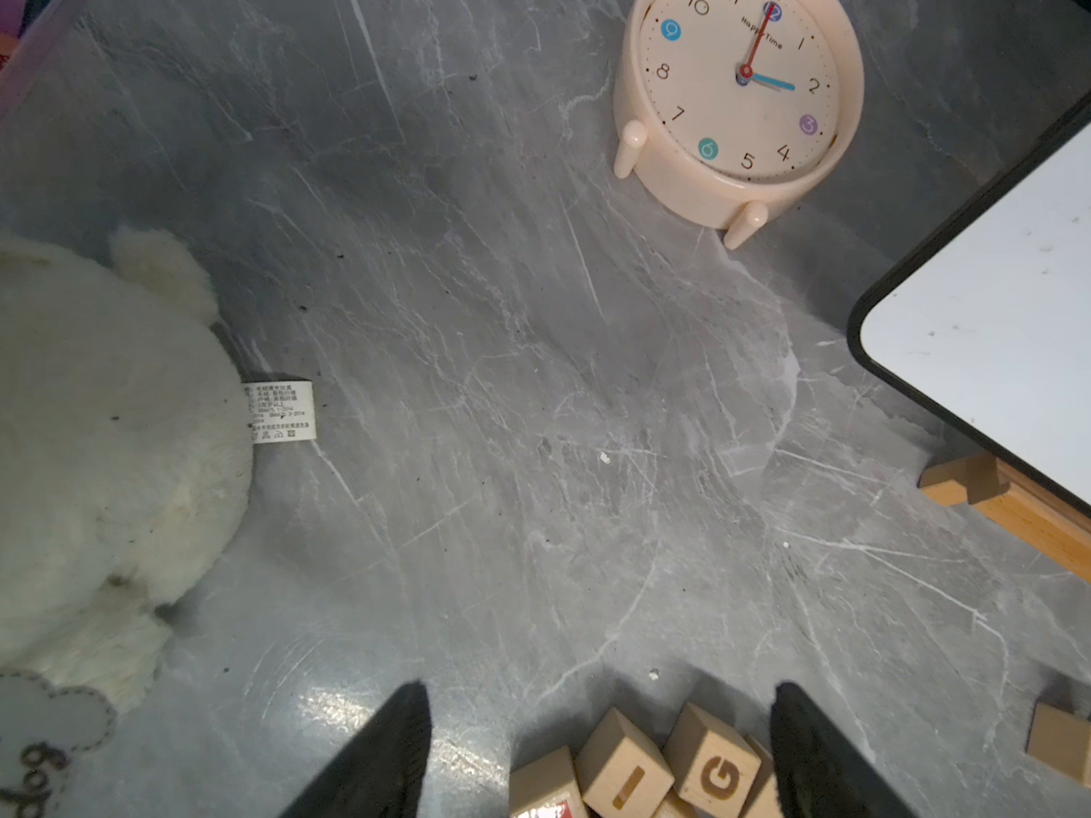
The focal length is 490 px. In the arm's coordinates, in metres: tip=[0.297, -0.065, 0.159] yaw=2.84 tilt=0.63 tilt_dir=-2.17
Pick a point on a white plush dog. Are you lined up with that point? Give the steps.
White plush dog: at (87, 401)
Where the gripper would land if lowered straight down: (546, 583)
Offset right in the picture ≈ -0.133 m
Offset up in the picture ≈ 0.063 m
Picture right, in the arm's axes = (cos(yaw), sin(yaw)) = (cos(2.84), sin(2.84)) = (-0.955, 0.297)
Picture up, in the arm's axes = (-sin(yaw), cos(yaw)) = (-0.297, -0.955)
Move = offset right × picture right + offset up × picture up = -0.133 × (-0.955, 0.297) + 0.063 × (-0.297, -0.955) = (0.108, -0.100) m
Goal = tip + move = (0.297, -0.065) + (0.108, -0.100) = (0.405, -0.165) m
Length of the move = √(0.108² + (-0.100)²) = 0.147 m
Lined up (within 0.02 m)? 0.147 ≥ 0.02, so no
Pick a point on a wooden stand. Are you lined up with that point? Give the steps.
Wooden stand: at (980, 480)
Where the gripper would land if lowered straight down: (546, 583)
Offset right in the picture ≈ 0.202 m
Offset up in the picture ≈ 0.044 m
Picture right, in the arm's axes = (cos(yaw), sin(yaw)) = (cos(2.84), sin(2.84)) = (-0.955, 0.297)
Picture up, in the arm's axes = (-sin(yaw), cos(yaw)) = (-0.297, -0.955)
Move = offset right × picture right + offset up × picture up = 0.202 × (-0.955, 0.297) + 0.044 × (-0.297, -0.955) = (-0.206, 0.018) m
Goal = tip + move = (0.297, -0.065) + (-0.206, 0.018) = (0.091, -0.047) m
Length of the move = √((-0.206)² + 0.018²) = 0.207 m
Lined up (within 0.02 m)? 0.207 ≥ 0.02, so no
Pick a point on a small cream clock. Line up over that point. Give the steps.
Small cream clock: at (741, 74)
Where the gripper would land if lowered straight down: (546, 583)
Offset right in the picture ≈ 0.089 m
Offset up in the picture ≈ 0.230 m
Picture right, in the arm's axes = (cos(yaw), sin(yaw)) = (cos(2.84), sin(2.84)) = (-0.955, 0.297)
Picture up, in the arm's axes = (-sin(yaw), cos(yaw)) = (-0.297, -0.955)
Move = offset right × picture right + offset up × picture up = 0.089 × (-0.955, 0.297) + 0.230 × (-0.297, -0.955) = (-0.153, -0.193) m
Goal = tip + move = (0.297, -0.065) + (-0.153, -0.193) = (0.144, -0.258) m
Length of the move = √((-0.153)² + (-0.193)²) = 0.246 m
Lined up before moving (within 0.02 m)? 0.246 ≥ 0.02, so no
